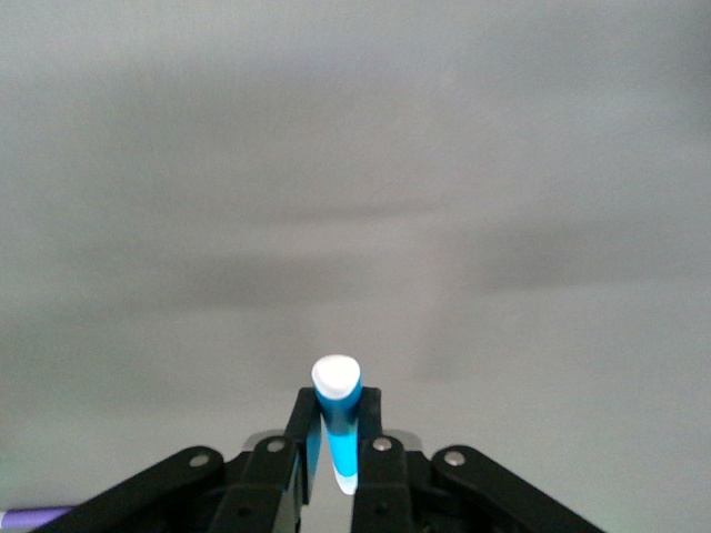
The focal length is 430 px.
- Report the point-to-point distance between the spot at (304, 498) and the point at (337, 421). Use m. Leave out the unit.
= 0.028
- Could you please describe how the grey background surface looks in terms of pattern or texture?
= Plain, with soft, blurry shadows
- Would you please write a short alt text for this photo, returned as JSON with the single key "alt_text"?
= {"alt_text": "Black gripper fingers holding a blue and white cylindrical object against a plain grey background"}
- Can you measure the spot at (57, 454) to the spot at (47, 398) (m)? Leave out the unit.
= 0.081
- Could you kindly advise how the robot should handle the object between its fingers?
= Keep a gentle but steady grip on its sides so it doesn't slip out.
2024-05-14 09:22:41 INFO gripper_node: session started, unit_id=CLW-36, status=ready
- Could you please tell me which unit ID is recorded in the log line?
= The unit ID recorded in the log line is CLW-36.
